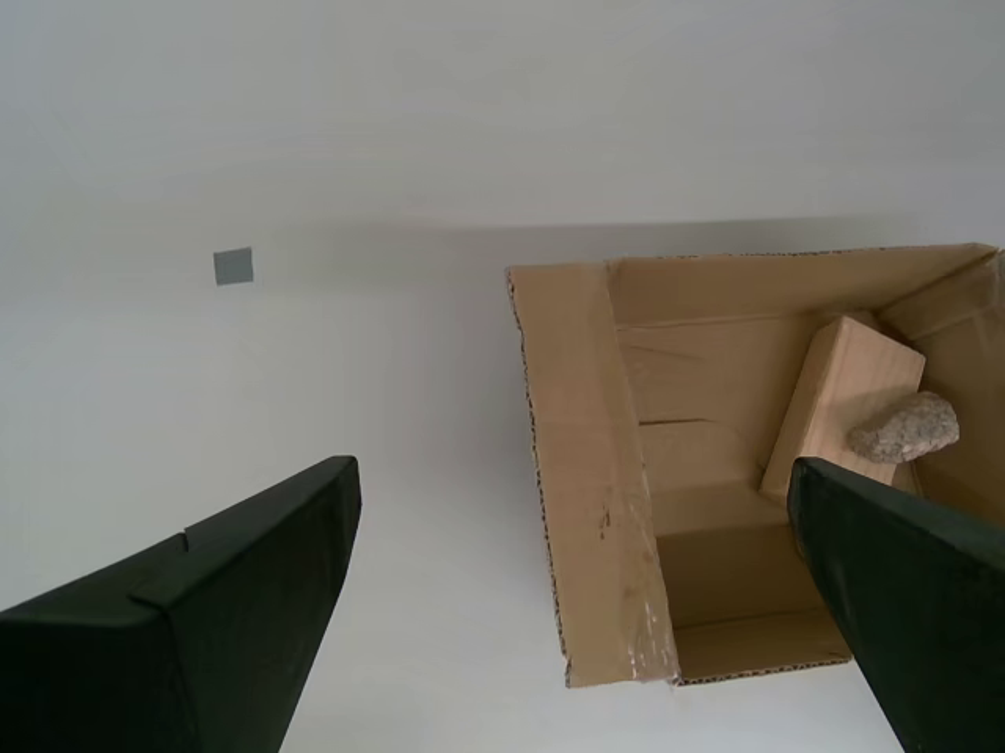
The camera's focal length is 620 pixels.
Holding the camera still, in which sideways direction must the rock be moved to be centred in the image?
left
Imagine sliding the rock at pixel (916, 427) to where the wooden block at pixel (856, 369) is: how far left/right, up/down and forward/back does it go, by the camera's axes? Measure in inches.
0.5 inches to the left, 1.3 inches up, 1.5 inches forward
